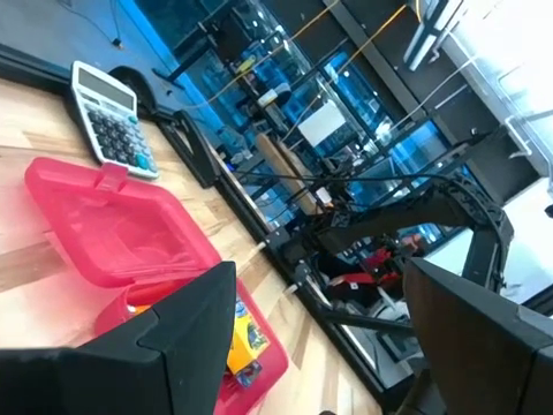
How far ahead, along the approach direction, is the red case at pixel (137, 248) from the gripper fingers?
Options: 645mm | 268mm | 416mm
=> 268mm
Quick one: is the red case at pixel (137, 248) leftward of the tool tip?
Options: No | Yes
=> Yes
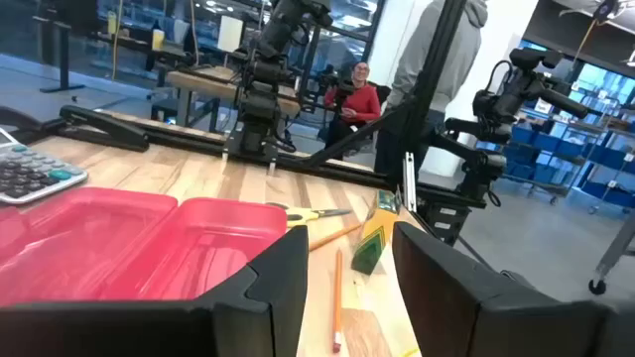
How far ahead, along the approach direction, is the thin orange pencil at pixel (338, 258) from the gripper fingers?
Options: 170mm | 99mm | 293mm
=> 293mm
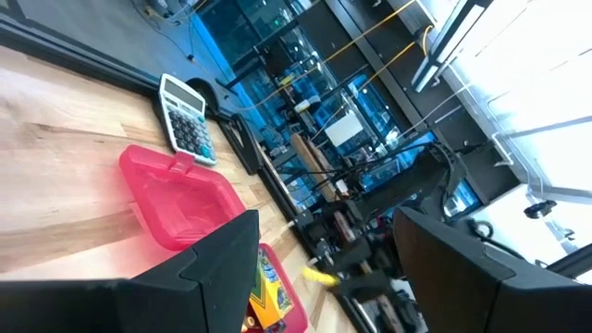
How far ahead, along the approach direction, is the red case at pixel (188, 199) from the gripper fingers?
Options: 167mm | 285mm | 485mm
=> 285mm
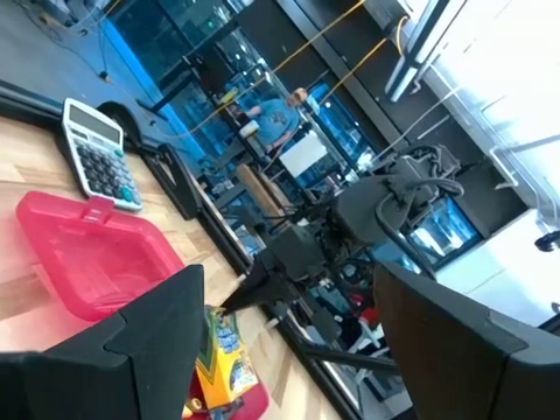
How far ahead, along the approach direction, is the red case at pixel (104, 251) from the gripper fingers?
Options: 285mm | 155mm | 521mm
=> 285mm
